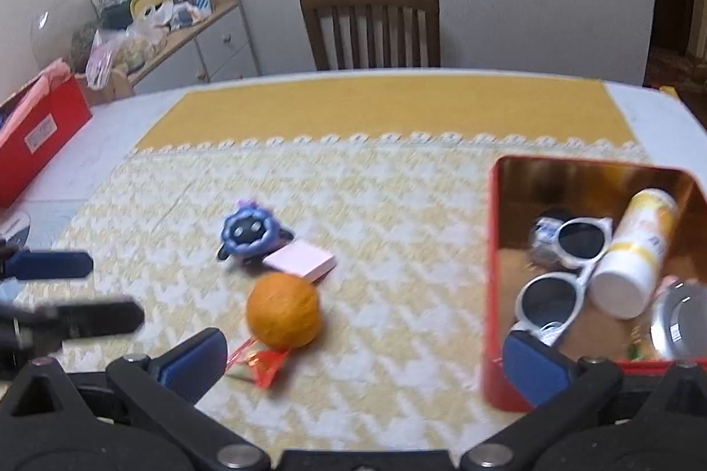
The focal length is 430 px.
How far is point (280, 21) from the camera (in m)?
1.188
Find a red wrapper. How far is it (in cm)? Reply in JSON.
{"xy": [257, 360], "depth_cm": 26.2}
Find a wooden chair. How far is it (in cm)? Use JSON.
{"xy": [370, 25], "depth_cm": 111.9}
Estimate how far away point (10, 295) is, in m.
0.377
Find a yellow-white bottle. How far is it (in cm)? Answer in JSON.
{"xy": [634, 255], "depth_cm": 24.1}
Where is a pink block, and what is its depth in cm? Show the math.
Pixel: (301, 260)
Edges: (276, 250), (331, 269)
Apparent size = √((331 − 276)² + (269 − 250)²) = 58 px
True size ≈ 4.8 cm
Depth = focal length × true size / apparent size = 430 × 4.8 / 58 = 35.6 cm
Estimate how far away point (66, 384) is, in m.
0.066
